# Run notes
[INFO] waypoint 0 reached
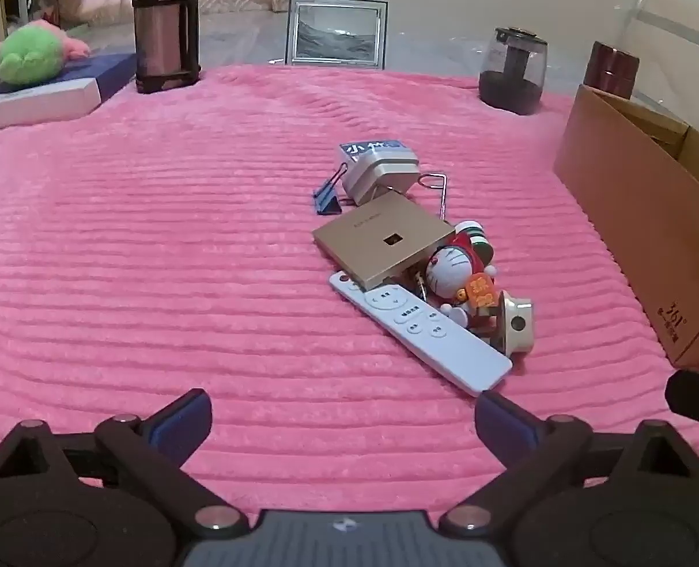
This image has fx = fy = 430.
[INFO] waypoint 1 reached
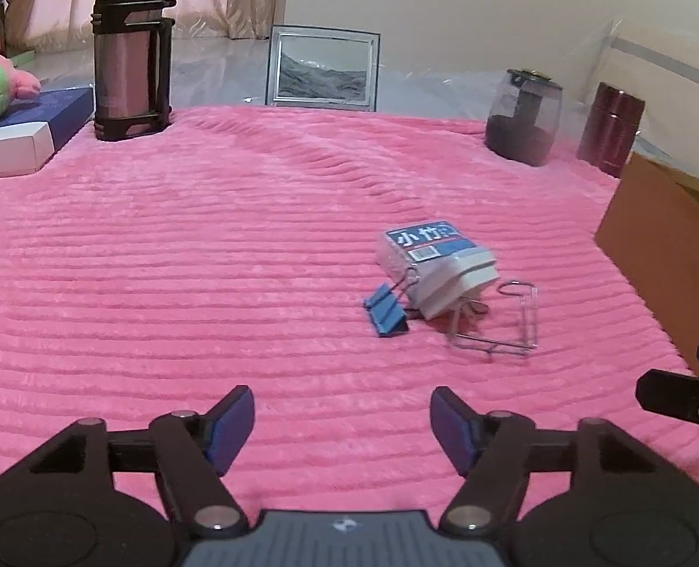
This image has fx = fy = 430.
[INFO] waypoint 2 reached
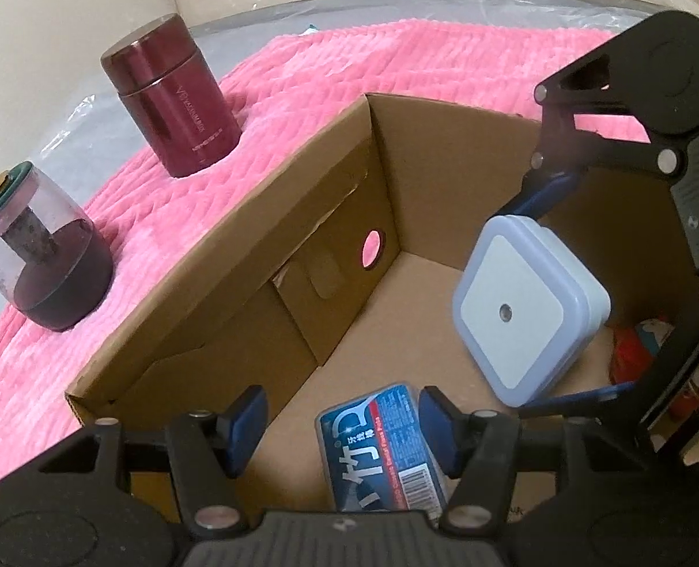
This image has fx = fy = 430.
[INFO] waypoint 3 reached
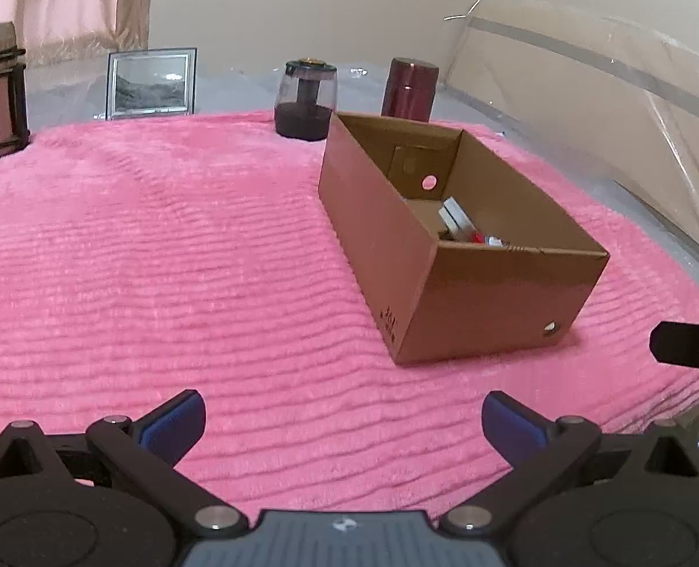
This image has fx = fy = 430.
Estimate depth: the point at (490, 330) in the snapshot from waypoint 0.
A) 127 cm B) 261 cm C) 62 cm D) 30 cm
D)
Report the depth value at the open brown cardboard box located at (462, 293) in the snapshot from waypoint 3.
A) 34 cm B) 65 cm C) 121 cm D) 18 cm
A)
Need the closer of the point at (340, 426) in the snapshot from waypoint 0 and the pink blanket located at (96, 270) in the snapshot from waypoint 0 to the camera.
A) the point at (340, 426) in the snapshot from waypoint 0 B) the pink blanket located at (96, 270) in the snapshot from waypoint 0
A)
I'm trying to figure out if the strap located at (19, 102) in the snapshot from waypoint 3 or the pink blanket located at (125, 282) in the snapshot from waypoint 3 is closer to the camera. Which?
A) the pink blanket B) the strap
A)
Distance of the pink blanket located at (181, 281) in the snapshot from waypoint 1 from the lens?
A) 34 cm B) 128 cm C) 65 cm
A)
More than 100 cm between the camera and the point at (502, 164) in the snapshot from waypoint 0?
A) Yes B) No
B)
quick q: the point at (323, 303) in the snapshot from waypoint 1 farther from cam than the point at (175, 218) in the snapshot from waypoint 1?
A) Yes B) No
B)
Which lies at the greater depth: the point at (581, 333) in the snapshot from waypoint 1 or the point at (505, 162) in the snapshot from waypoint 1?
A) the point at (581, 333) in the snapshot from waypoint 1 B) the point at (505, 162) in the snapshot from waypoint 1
B)
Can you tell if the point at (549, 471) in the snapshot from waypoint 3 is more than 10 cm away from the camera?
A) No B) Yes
A)
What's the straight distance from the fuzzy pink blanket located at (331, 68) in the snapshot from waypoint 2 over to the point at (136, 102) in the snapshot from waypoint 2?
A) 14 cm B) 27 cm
B)
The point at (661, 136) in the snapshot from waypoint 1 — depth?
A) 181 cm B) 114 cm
B)
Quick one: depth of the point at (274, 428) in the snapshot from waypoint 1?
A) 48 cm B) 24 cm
B)
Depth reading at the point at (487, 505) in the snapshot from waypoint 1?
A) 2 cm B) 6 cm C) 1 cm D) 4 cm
B)
